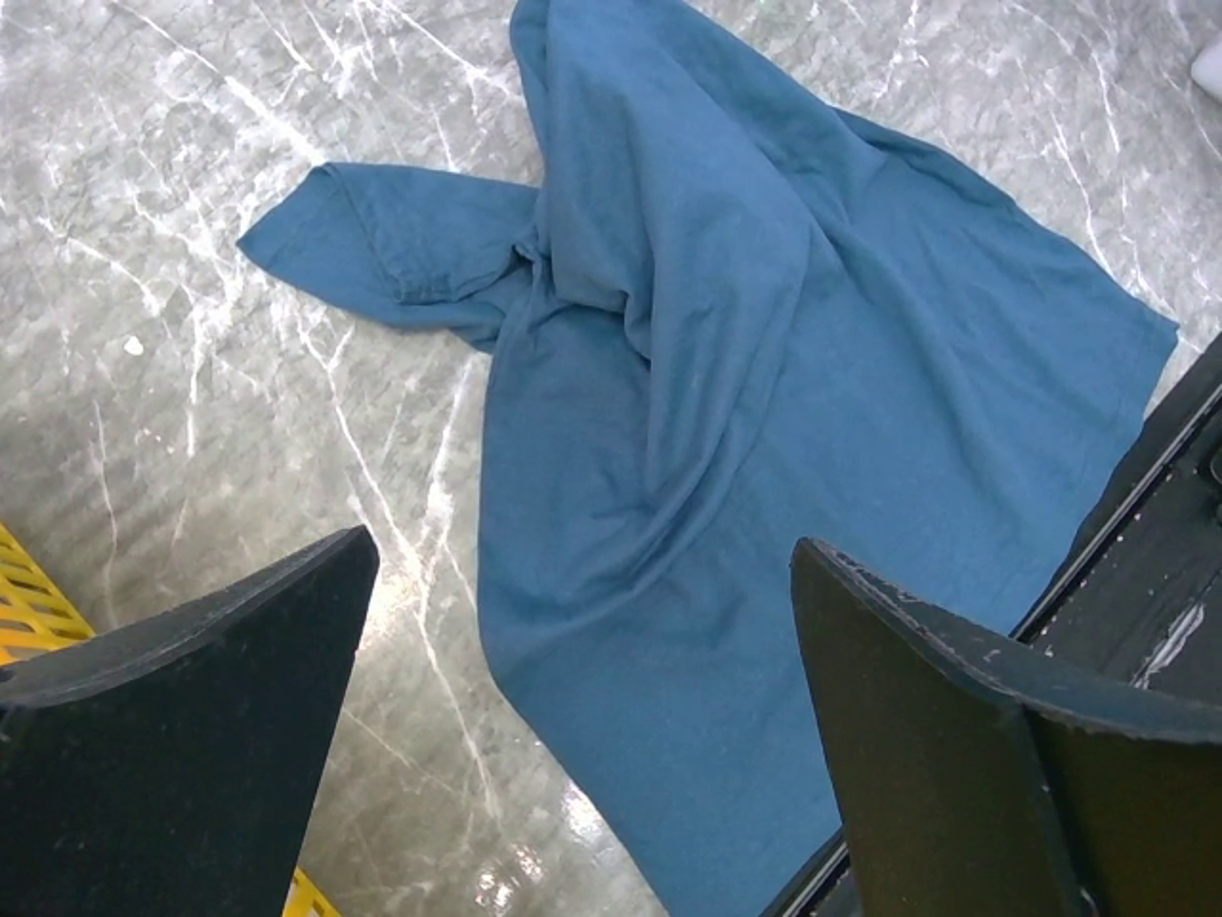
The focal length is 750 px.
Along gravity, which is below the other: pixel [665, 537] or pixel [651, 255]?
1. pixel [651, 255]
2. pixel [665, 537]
2
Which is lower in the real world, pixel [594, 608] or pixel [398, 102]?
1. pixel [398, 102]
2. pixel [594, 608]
1
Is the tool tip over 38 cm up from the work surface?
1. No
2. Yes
1
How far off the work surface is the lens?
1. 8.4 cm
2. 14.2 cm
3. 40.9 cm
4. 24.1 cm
3
